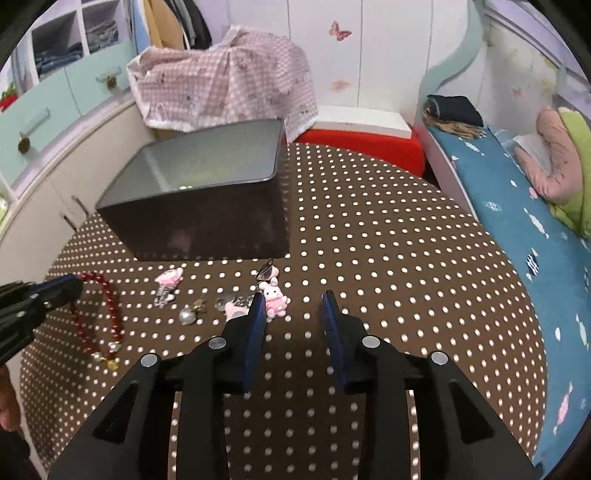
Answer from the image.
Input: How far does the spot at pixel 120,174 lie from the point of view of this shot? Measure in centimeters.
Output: 15.2
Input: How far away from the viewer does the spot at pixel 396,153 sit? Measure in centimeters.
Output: 103.6
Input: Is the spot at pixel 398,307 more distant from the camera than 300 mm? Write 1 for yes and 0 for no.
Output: 0
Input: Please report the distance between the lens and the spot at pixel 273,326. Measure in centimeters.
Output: 13.5
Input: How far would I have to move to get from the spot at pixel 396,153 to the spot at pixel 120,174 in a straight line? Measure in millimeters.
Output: 1203
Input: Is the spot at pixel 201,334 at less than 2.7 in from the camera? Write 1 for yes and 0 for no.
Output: 0
